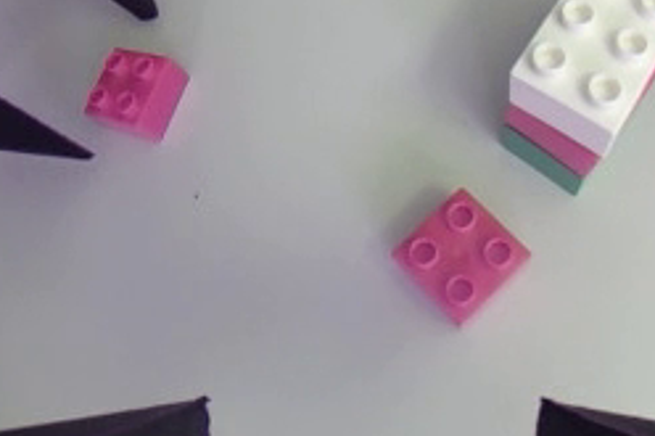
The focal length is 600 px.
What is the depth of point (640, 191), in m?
0.196
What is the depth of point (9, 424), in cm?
22.3
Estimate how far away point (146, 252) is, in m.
0.224
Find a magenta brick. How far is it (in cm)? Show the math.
Location: (460, 254)
Endpoints: (425, 290), (494, 220)
Apparent span = √((494 − 425)² + (290 − 220)²) = 98 px
True span ≈ 3.1 cm
Distance = focal length × true span / apparent span = 600 × 3.1 / 98 = 19.0 cm
